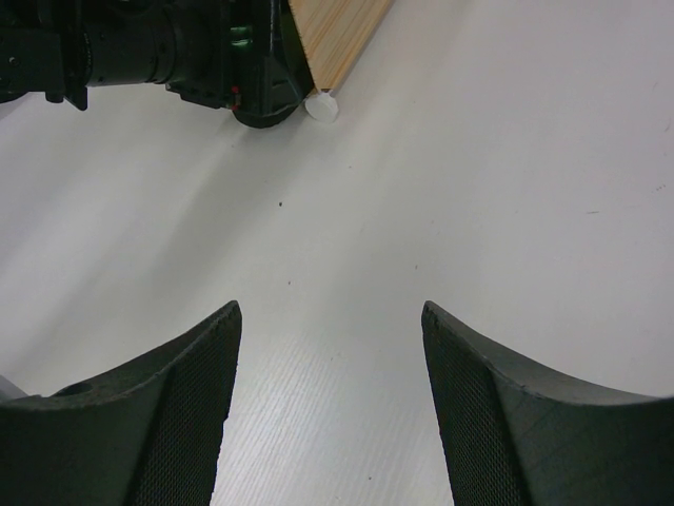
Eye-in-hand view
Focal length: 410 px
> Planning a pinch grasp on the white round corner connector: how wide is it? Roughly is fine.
Roughly 34 mm.
